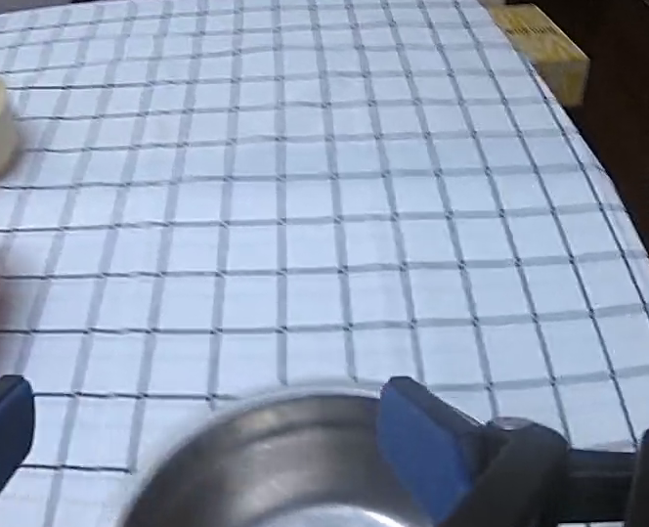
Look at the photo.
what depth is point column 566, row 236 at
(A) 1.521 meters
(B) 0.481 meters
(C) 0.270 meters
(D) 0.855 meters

(B) 0.481 meters

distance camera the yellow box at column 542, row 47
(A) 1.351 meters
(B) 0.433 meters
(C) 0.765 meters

(A) 1.351 meters

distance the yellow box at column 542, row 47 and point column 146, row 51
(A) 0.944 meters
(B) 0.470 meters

(A) 0.944 meters

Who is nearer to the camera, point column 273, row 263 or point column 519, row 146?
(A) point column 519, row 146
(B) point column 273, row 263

(B) point column 273, row 263

